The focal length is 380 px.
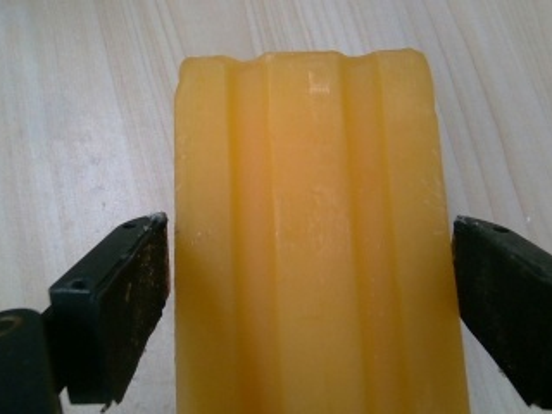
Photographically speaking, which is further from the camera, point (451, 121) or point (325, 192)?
point (451, 121)

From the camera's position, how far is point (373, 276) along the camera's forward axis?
0.080 m

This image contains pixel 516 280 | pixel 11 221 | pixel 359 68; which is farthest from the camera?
pixel 11 221

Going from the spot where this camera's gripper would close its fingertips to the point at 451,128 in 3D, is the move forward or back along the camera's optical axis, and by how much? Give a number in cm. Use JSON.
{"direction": "forward", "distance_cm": 7.9}

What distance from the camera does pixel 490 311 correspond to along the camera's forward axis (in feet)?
0.260

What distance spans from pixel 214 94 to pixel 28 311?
55 mm

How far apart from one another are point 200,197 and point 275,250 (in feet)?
0.065

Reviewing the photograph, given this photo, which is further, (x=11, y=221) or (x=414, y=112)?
(x=11, y=221)

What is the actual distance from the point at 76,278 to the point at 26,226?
5.65 inches

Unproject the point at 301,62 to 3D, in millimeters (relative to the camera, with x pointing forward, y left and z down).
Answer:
(99, -7, -38)

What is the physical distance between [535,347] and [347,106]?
2.33 inches

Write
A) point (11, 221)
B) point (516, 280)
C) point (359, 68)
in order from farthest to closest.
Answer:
point (11, 221), point (359, 68), point (516, 280)

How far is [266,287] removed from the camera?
7.9 centimetres

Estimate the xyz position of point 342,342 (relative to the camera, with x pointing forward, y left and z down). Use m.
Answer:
(0.078, -0.014, 0.028)

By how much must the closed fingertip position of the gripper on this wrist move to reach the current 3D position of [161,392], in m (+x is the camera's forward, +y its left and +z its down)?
(0.058, 0.060, 0.079)

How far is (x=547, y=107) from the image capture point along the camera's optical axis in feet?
0.636

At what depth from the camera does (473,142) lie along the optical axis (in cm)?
19.0

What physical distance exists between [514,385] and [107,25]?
226 mm

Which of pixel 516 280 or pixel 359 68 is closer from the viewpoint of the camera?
pixel 516 280

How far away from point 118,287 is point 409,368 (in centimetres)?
6.0

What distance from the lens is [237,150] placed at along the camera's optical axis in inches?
3.20

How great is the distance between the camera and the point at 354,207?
8.2 centimetres

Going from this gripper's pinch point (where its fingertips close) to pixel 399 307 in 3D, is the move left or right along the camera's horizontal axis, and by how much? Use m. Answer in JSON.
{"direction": "right", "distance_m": 0.019}

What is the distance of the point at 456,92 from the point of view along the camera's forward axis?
7.64 inches

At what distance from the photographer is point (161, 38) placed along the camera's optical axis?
196mm

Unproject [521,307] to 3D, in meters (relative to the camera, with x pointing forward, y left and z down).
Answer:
(0.071, -0.046, 0.019)

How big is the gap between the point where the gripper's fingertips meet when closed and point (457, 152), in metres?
0.119
